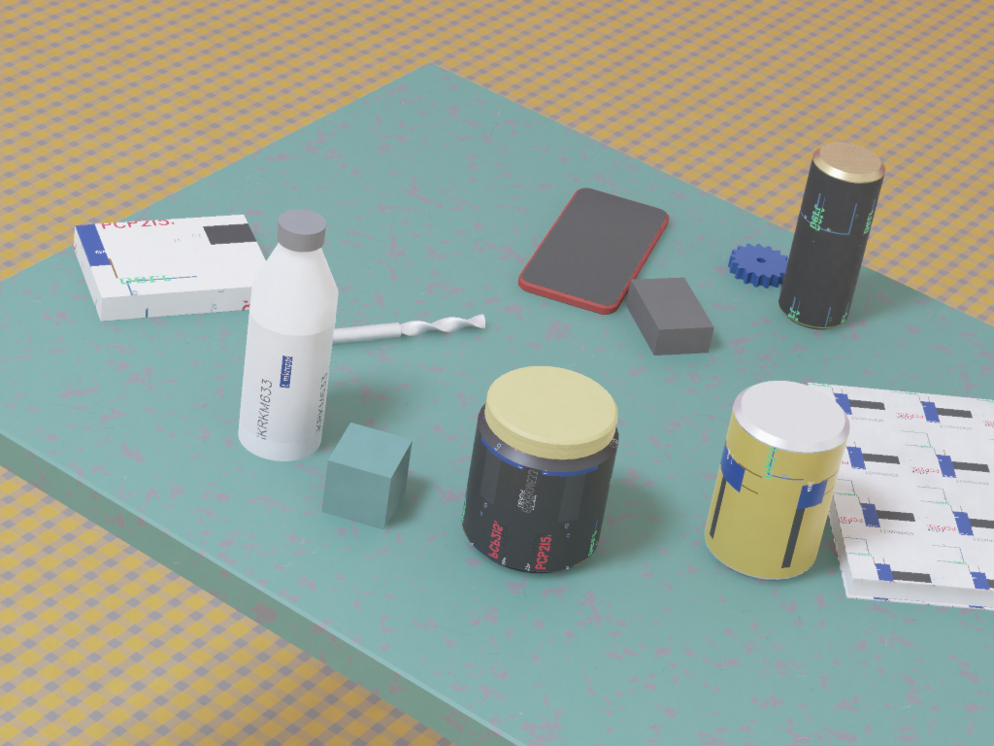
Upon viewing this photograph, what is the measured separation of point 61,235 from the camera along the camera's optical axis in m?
2.96

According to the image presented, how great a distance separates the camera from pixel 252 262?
5.853ft

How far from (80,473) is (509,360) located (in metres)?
0.33

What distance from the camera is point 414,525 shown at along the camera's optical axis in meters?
1.60

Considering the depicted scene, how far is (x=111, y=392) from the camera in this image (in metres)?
1.67

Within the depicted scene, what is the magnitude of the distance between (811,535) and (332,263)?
44.7 cm

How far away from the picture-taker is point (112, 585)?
2.46 m

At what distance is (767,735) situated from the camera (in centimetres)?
147.7

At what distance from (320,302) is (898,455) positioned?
41.9 cm

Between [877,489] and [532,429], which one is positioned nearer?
[532,429]

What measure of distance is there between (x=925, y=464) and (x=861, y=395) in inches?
3.25

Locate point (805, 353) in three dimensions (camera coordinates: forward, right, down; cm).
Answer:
(182.3, 22.5, -1.5)

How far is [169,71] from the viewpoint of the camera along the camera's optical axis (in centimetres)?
332.6

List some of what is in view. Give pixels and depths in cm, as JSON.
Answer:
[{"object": "can", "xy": [776, 480], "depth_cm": 154.9}]

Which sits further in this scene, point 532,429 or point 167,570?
point 167,570

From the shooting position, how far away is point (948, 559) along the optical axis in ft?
5.29

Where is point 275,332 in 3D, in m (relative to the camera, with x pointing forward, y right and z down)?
(1.576, -0.140, -0.025)

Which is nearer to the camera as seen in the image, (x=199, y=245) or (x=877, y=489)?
(x=877, y=489)
